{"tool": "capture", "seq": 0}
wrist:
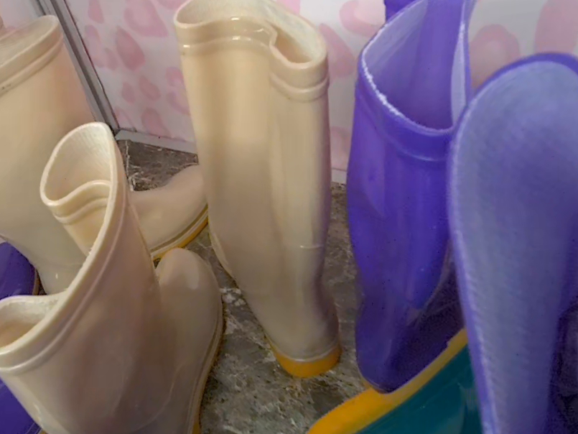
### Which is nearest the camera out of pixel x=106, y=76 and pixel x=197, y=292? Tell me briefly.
Closer: pixel x=197, y=292

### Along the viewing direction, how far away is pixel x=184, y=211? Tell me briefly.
Depth: 54.7 centimeters.

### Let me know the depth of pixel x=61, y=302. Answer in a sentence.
I'd estimate 18.7 centimeters.

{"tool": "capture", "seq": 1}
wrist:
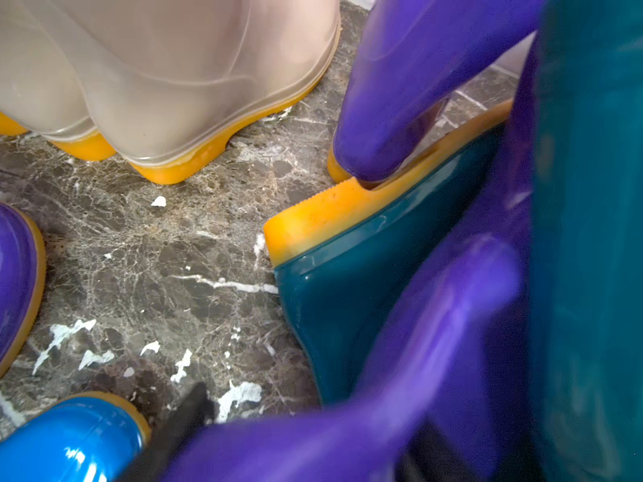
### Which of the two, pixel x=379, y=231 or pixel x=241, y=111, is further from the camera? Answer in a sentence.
The more distant is pixel x=241, y=111.

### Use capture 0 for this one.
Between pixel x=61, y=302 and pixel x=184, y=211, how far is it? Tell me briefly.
About 36.2 centimeters.

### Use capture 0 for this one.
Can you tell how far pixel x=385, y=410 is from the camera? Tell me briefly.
Somewhere near 34.2 centimeters.

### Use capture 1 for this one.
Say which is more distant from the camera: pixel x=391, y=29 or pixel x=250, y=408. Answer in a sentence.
That's pixel x=250, y=408.

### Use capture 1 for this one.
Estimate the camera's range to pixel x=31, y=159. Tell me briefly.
Looks like 18.7 centimeters.

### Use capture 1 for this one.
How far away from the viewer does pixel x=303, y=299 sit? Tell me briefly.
Around 16.7 centimeters.

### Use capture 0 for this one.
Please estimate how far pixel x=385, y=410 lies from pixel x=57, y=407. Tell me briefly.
About 22.2 centimeters apart.

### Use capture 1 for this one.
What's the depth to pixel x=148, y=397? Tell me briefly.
Maybe 16.6 centimeters.

